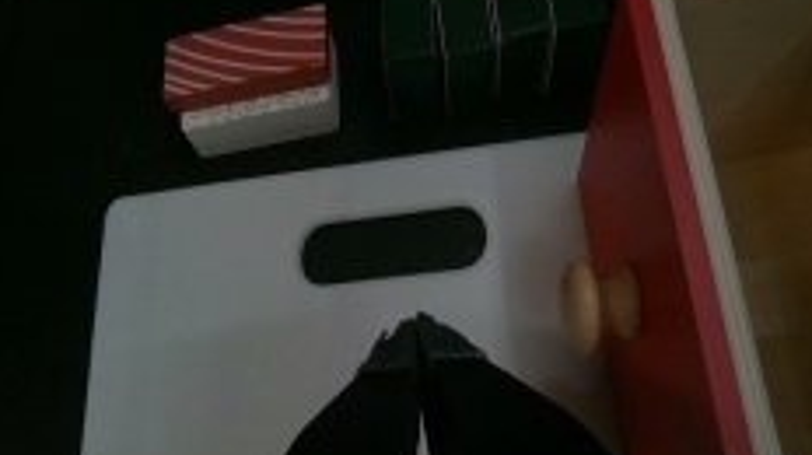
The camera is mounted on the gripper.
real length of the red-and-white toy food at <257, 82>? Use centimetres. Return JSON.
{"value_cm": 8.2}
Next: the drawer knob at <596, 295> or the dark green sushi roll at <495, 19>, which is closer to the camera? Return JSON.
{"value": "drawer knob"}
